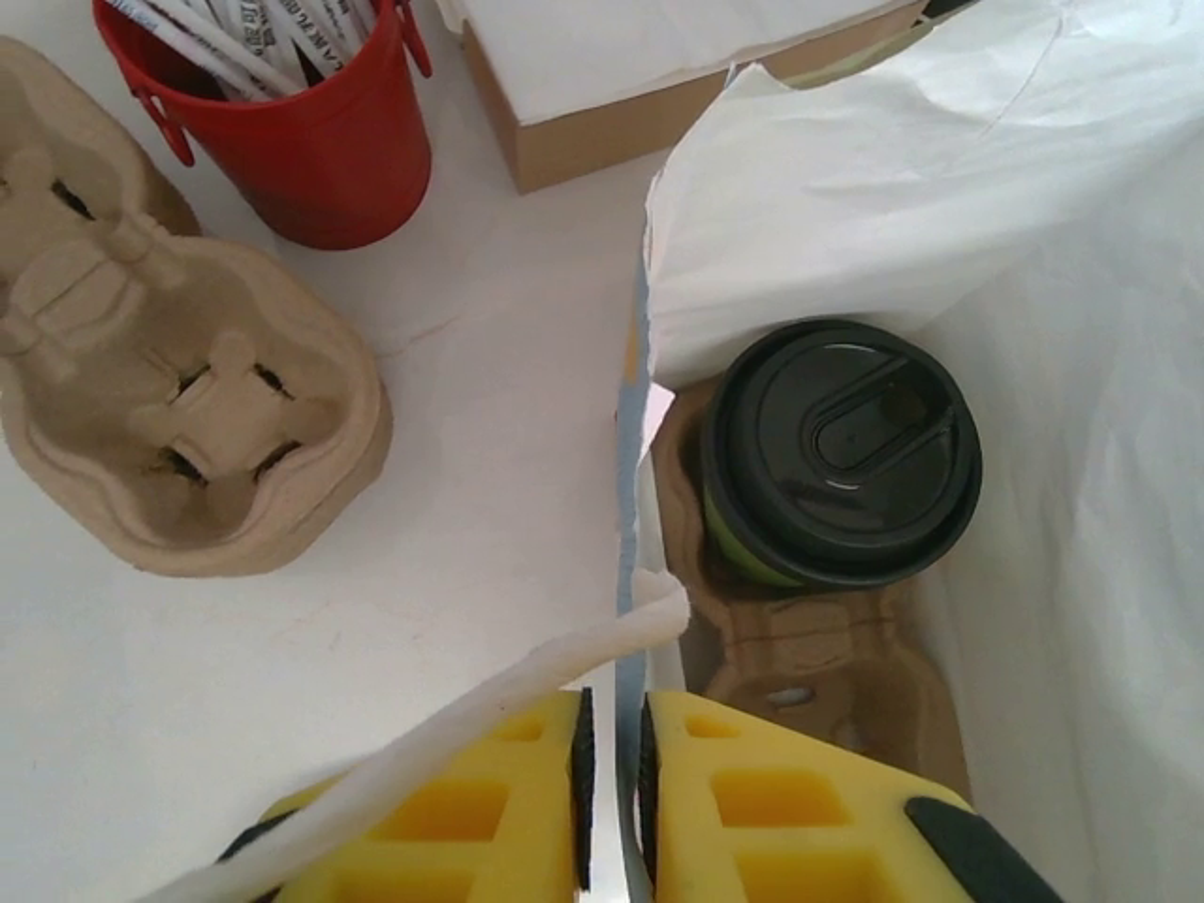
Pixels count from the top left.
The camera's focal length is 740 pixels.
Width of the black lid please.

Just about 0.083 meters.

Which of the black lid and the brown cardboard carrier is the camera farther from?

It's the brown cardboard carrier.

